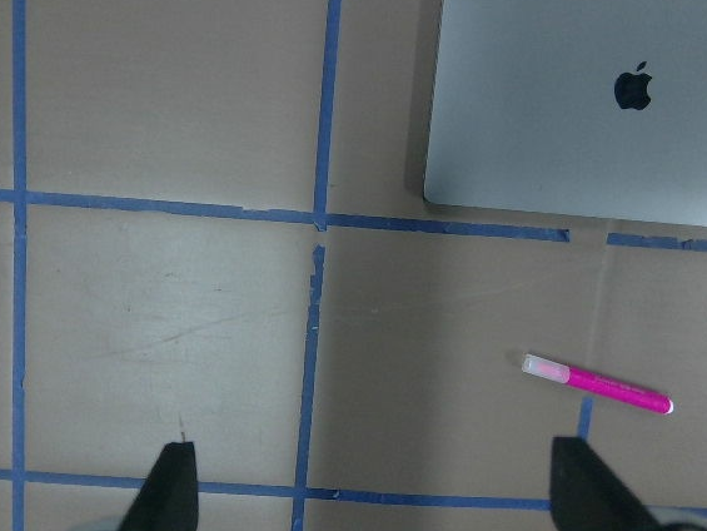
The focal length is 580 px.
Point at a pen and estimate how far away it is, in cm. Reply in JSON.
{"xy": [597, 383], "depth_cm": 48.8}
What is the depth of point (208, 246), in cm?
47.4
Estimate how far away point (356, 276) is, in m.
0.480
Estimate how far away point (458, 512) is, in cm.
51.2
